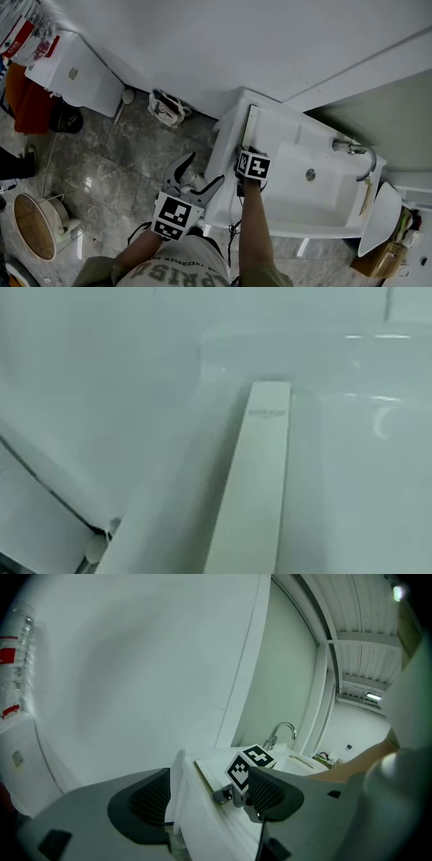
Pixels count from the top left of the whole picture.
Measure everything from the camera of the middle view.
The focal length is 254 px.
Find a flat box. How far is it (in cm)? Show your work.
Position in the image: (252, 502)
Edges: (213, 534), (278, 545)
Size in pixels = sqrt((278 - 213)^2 + (545 - 534)^2) = 66 px
True size: about 3.2 cm
Distance from the camera = focal length * true size / size in pixels = 254 * 3.2 / 66 = 12.3 cm
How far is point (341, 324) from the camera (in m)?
0.17
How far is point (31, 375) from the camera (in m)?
0.35
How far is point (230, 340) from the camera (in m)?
0.21
